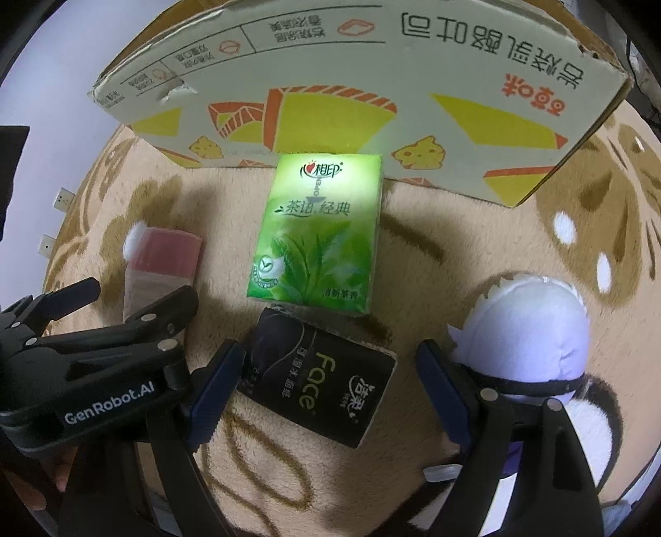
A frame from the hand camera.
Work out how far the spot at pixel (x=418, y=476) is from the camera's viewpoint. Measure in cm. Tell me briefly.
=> Approximately 10.0 cm.
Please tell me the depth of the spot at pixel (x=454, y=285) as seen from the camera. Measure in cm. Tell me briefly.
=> Depth: 11.8 cm.
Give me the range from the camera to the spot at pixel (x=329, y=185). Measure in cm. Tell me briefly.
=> 10.8 cm from the camera.
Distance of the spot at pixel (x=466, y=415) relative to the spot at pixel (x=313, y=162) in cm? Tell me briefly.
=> Somewhere around 12.0 cm.
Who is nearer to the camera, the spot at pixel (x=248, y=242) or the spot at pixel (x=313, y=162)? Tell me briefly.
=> Going with the spot at pixel (x=313, y=162).
